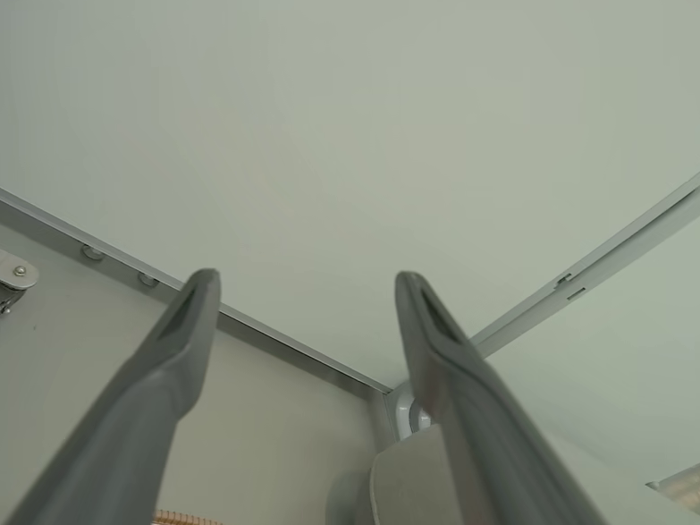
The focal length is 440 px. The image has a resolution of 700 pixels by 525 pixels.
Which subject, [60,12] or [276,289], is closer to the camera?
[60,12]

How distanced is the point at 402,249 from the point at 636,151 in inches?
14.61

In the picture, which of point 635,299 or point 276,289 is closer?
point 276,289

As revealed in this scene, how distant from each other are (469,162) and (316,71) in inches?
10.23

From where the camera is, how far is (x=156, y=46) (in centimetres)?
48.5

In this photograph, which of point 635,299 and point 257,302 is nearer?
point 257,302

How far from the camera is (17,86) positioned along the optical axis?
0.480 m

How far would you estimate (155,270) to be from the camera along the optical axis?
0.681m

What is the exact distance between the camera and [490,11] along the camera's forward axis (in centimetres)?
52.7

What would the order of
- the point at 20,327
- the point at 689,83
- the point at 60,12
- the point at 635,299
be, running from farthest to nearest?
the point at 635,299 → the point at 689,83 → the point at 20,327 → the point at 60,12

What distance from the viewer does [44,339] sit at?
0.551 meters

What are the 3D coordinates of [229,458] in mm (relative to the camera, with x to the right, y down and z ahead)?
(-183, 301, 647)

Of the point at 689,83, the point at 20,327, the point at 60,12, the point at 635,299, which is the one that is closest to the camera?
the point at 60,12

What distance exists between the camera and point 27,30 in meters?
0.448

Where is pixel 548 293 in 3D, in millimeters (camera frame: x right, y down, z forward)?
(369, 57, 855)

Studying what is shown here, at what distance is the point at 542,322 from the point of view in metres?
0.895

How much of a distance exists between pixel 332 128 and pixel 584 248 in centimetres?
50.0

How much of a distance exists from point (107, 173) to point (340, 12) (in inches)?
14.67

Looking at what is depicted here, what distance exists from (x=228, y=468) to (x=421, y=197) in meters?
0.504

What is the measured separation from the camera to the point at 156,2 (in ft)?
1.501

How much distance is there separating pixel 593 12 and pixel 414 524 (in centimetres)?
68.4

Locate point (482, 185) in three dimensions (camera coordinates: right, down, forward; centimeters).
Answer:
(19.9, -11.7, 68.2)

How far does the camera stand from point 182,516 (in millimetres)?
394
